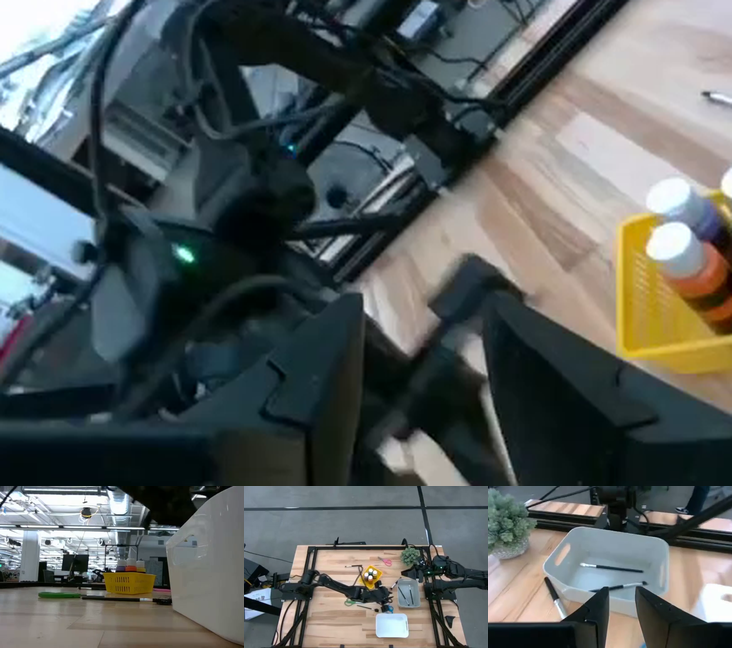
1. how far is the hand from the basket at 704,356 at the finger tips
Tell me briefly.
About 29.6 centimeters.
